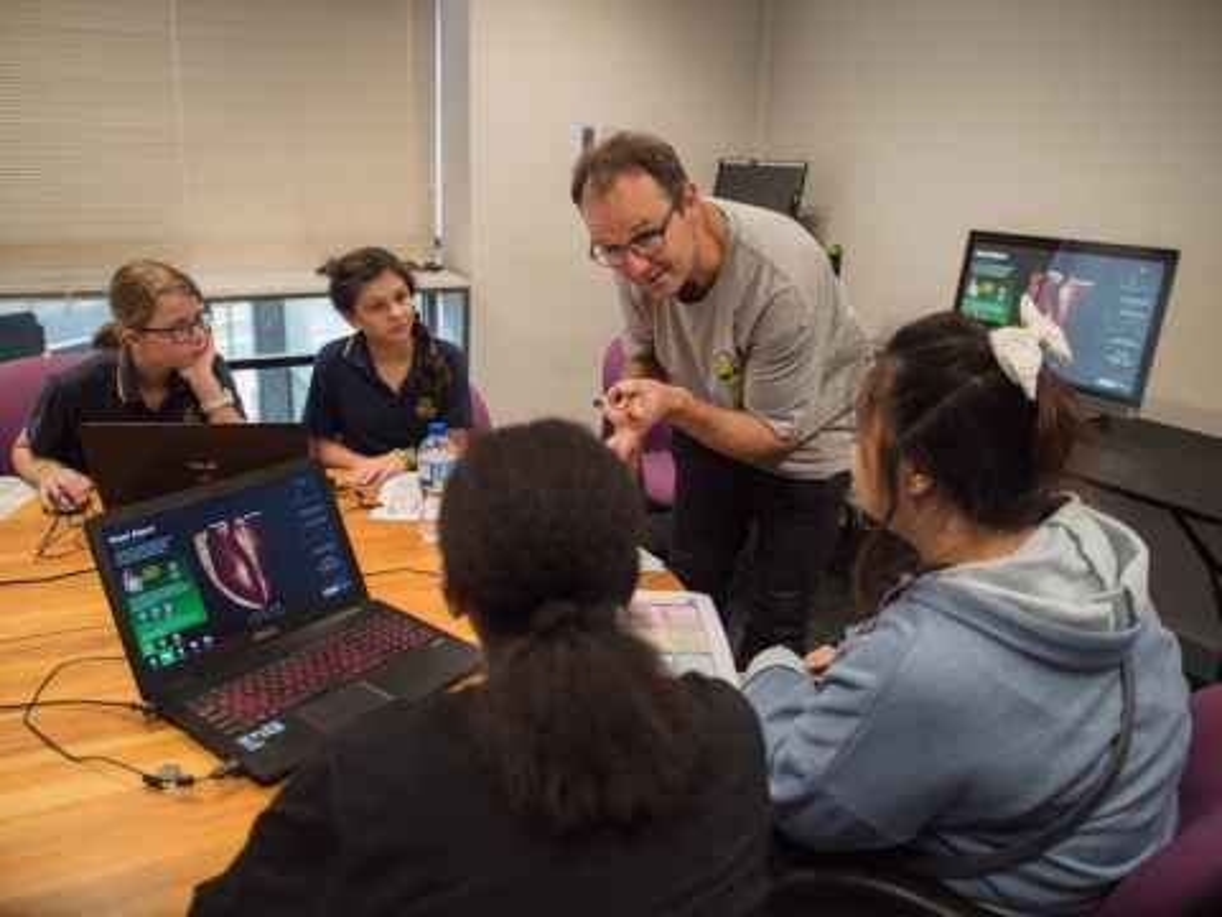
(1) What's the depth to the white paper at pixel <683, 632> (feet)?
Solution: 5.6 feet.
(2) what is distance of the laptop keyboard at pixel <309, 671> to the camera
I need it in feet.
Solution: 5.2 feet.
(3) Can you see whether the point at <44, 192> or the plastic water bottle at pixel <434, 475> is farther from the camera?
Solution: The point at <44, 192>.
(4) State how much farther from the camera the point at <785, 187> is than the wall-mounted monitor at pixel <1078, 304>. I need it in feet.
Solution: 2.6 feet.
